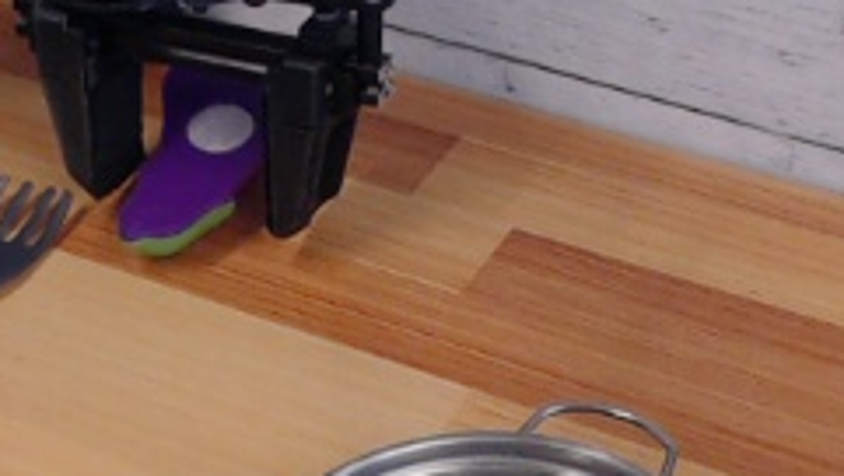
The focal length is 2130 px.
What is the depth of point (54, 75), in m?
0.535
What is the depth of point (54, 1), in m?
0.528
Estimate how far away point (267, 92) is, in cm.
51.3
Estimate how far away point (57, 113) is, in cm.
54.3
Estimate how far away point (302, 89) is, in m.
0.508
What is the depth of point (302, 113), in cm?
51.2
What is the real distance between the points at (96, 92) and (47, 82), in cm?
1.3
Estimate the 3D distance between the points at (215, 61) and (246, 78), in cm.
0.9
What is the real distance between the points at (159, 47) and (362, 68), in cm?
5.5
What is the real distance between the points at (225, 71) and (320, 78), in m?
0.029
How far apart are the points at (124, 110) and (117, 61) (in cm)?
1.5
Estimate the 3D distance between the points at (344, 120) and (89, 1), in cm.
7.0
